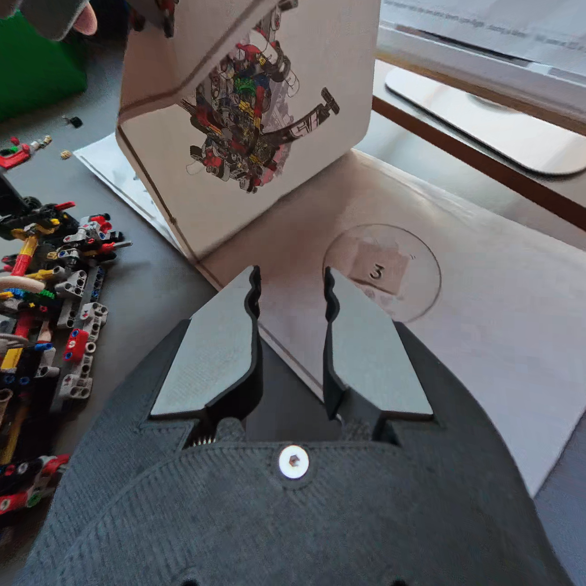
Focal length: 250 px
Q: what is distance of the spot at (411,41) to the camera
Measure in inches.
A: From where the picture was taken, the spot at (411,41) is about 7 inches away.
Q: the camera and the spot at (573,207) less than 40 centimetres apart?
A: yes
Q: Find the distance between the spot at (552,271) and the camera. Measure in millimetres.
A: Looking through the camera, the spot at (552,271) is about 168 millimetres away.
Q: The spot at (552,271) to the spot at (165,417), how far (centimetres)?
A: The distance separating the spot at (552,271) and the spot at (165,417) is roughly 24 centimetres.
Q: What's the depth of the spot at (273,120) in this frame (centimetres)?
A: Measured from the camera, the spot at (273,120) is 17 centimetres away.
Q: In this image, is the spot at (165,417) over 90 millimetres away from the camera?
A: no
